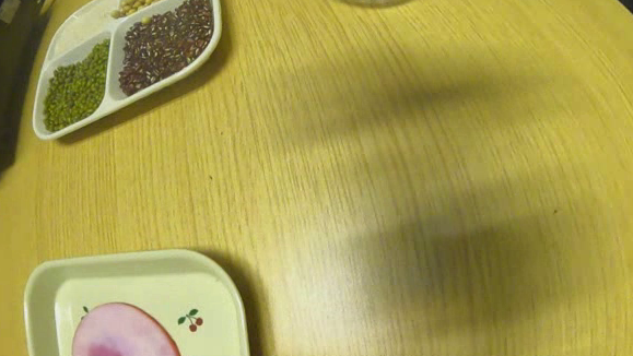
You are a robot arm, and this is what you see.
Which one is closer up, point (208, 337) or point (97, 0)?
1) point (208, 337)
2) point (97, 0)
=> 1)
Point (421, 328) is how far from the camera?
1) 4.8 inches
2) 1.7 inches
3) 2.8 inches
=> 1)
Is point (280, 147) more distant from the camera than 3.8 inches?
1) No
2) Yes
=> 2)
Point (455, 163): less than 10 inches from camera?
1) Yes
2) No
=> 1)
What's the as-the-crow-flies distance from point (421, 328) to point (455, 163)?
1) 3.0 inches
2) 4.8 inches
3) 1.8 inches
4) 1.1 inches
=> 1)
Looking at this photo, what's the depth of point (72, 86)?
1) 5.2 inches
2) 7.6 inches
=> 2)
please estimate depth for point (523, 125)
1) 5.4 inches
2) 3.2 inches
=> 1)
